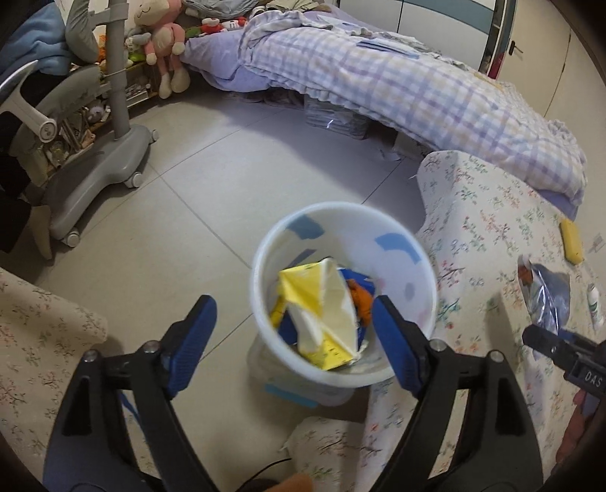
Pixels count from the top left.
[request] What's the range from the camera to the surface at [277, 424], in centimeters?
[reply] Depth: 35.0 centimeters.
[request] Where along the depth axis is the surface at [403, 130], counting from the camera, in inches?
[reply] Estimated at 19.9 inches.
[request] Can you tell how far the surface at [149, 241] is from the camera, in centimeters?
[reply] Roughly 56.1 centimeters.
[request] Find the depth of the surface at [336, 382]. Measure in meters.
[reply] 0.153 meters.
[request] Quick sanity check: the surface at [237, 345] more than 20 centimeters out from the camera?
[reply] Yes.
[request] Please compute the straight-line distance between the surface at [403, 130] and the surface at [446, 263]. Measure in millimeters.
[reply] ~425 millimeters
